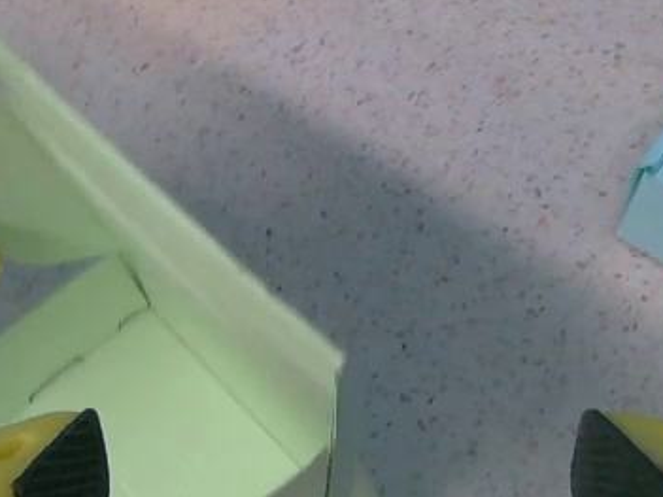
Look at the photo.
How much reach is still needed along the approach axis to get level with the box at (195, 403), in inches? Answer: 6.1 inches.
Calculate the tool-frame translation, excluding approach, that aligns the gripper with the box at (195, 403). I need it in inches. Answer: 2.2 inches left; 5.5 inches down.
